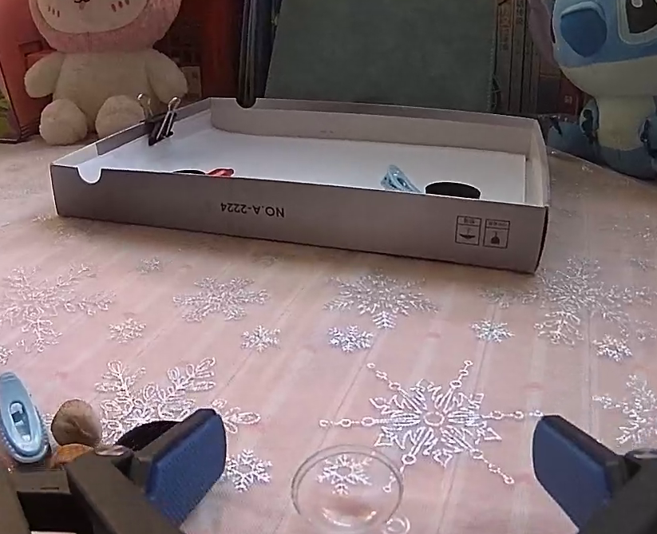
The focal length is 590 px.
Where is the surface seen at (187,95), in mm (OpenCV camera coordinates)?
(-160, -192, 640)

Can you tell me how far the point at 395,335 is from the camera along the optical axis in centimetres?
24.1

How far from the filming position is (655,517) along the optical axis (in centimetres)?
6.6

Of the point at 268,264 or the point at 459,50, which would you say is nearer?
the point at 268,264

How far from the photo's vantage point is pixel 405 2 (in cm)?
52.9

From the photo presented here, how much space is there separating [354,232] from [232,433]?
0.141m

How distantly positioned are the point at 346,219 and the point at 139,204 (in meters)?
0.126

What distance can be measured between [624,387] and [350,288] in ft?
0.427

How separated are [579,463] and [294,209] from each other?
22.7cm

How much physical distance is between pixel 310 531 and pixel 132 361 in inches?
4.32

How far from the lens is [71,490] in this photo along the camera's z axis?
83 millimetres

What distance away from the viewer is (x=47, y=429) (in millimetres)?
192

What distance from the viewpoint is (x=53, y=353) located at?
23.2cm

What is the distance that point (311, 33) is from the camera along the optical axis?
550mm

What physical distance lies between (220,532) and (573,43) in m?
0.428

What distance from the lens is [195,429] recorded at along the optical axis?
120mm

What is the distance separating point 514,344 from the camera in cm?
23.4

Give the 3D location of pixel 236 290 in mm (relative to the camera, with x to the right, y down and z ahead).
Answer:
(-43, 11, 277)

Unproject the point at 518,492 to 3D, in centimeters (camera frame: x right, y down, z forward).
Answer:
(5.6, 6.9, 16.4)

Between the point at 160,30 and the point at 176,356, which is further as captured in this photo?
the point at 160,30

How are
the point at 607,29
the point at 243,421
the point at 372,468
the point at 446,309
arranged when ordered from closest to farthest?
the point at 372,468 < the point at 243,421 < the point at 446,309 < the point at 607,29

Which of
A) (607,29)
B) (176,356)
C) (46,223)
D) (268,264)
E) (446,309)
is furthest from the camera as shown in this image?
(607,29)

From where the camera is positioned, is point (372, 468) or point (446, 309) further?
point (446, 309)
